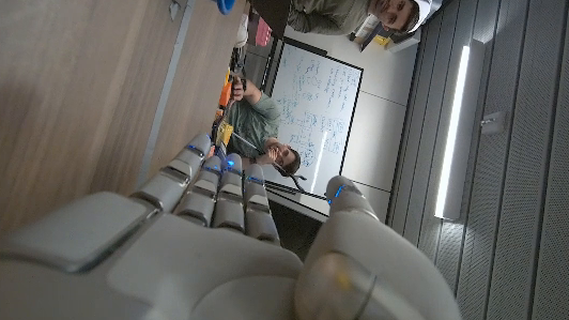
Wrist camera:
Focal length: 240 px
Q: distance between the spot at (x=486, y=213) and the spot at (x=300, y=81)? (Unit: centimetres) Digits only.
165.6
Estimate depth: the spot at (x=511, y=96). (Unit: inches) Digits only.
63.5
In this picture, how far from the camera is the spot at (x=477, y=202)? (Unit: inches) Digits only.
63.3
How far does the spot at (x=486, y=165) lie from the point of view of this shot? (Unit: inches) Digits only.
64.2
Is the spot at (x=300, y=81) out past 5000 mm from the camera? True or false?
false
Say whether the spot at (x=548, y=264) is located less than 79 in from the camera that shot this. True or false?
true
